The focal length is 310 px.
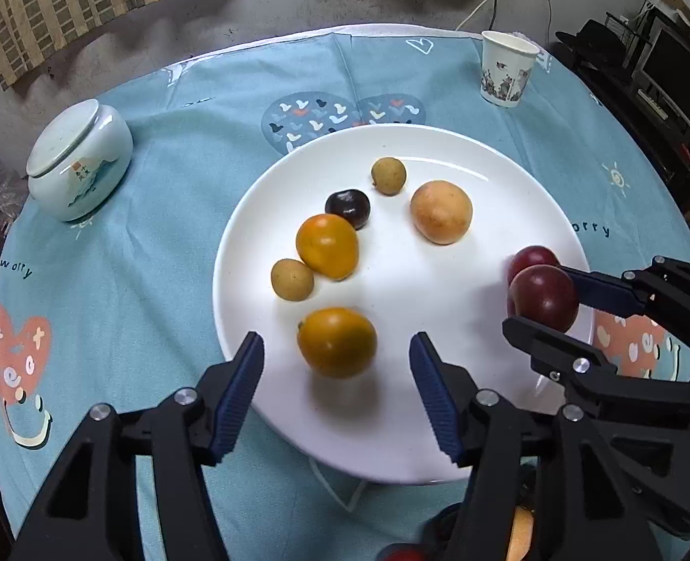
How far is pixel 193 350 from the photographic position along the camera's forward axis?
0.599 ft

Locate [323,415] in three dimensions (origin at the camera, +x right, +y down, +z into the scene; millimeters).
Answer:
(-11, 75, 159)

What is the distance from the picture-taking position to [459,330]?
18.8 cm

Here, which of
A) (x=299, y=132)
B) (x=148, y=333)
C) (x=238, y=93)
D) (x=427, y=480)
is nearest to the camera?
(x=427, y=480)

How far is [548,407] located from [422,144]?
215 millimetres

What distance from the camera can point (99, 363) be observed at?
17.6 cm

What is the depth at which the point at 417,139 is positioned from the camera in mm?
231

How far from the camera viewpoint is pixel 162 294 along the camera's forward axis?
19.8 cm

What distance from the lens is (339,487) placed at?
0.151m

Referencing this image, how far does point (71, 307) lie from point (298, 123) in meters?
0.279

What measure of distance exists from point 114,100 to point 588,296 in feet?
1.953

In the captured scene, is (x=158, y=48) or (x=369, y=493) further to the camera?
(x=158, y=48)

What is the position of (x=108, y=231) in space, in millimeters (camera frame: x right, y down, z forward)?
(-219, -41, 223)

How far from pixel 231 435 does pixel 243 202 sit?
15.9cm

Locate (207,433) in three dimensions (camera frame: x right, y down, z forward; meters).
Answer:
(-0.034, 0.040, 0.066)

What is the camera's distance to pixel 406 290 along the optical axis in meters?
0.200

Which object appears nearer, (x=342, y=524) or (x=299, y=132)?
(x=342, y=524)

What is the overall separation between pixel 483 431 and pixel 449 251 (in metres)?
0.160

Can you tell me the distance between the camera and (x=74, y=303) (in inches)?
7.66

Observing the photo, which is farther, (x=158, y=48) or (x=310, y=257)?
(x=158, y=48)

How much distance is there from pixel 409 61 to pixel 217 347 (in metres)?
0.389

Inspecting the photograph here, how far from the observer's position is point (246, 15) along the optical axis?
23.45 inches

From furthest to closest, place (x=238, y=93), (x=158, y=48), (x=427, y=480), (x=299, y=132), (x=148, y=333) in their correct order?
(x=158, y=48) > (x=238, y=93) > (x=299, y=132) > (x=148, y=333) > (x=427, y=480)
